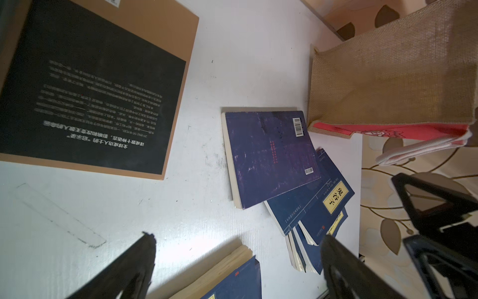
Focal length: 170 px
Is the yellow label seen at column 339, row 191 situated farther than 39 inches from the tips of the gripper's fingers, straight-line?
A: No
B: Yes

A: No

Which direction, right or left, would a robot push the canvas bag seen at column 394, row 82 to get it to the book seen at column 271, row 155?
A: left
B: right

A: left

Picture-wise, does getting the canvas bag seen at column 394, row 82 to the book seen at column 271, row 155 require moving it down or up?
A: up
B: down

B: down

